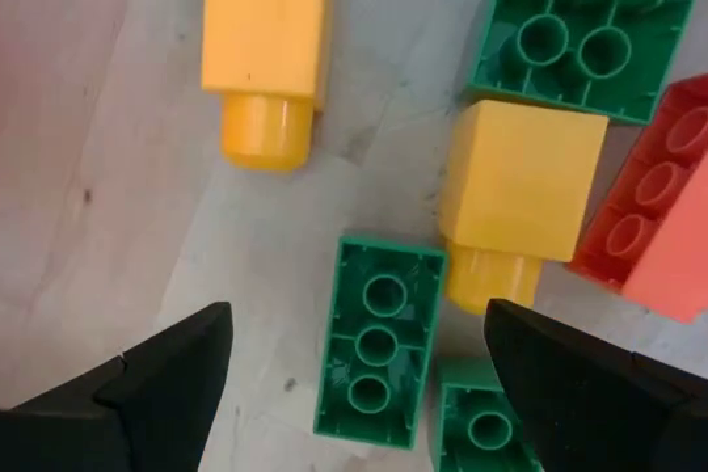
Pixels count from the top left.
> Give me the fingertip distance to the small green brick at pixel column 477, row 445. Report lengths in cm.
5.7
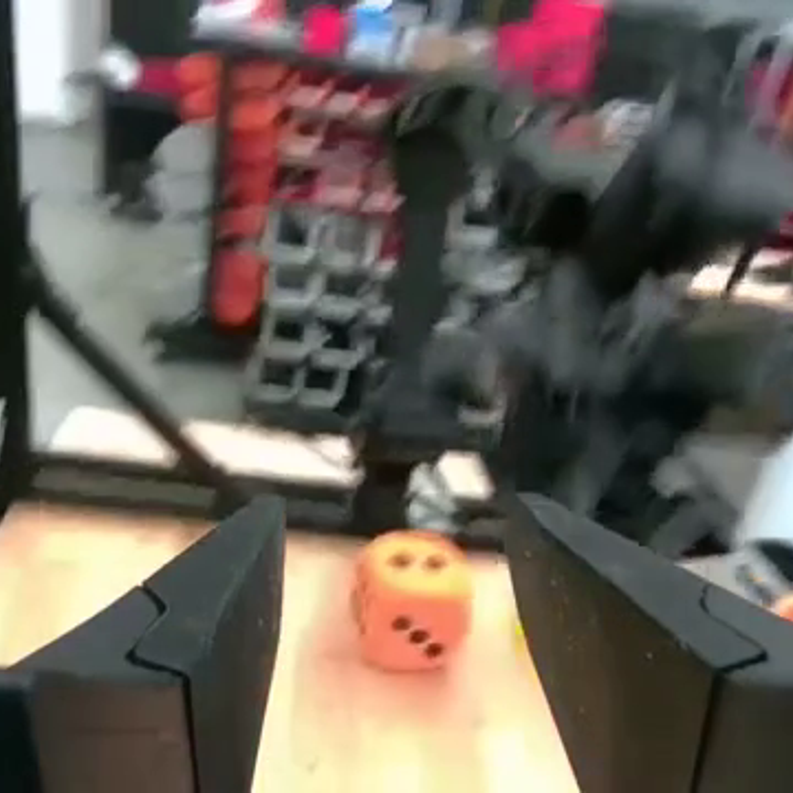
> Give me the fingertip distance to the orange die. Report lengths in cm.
44.8
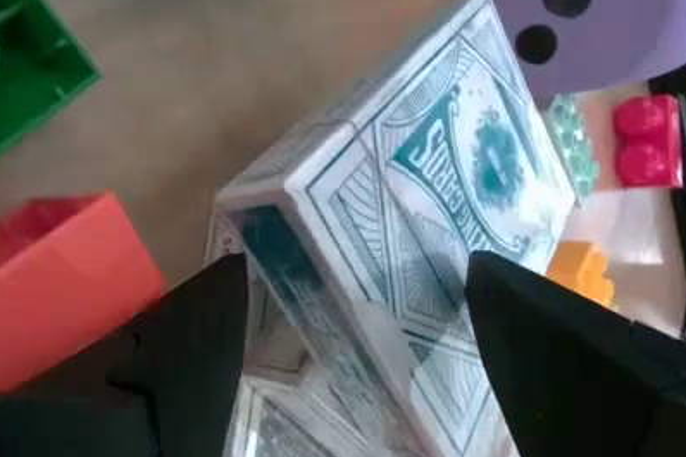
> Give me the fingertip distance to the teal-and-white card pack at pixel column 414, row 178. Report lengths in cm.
2.2
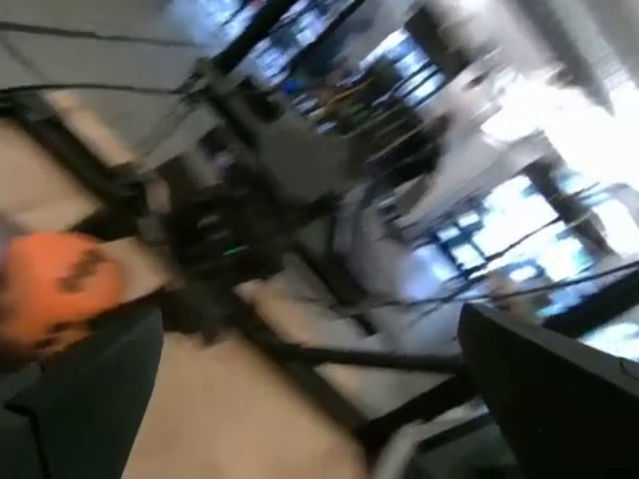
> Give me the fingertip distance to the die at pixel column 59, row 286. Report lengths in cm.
26.0
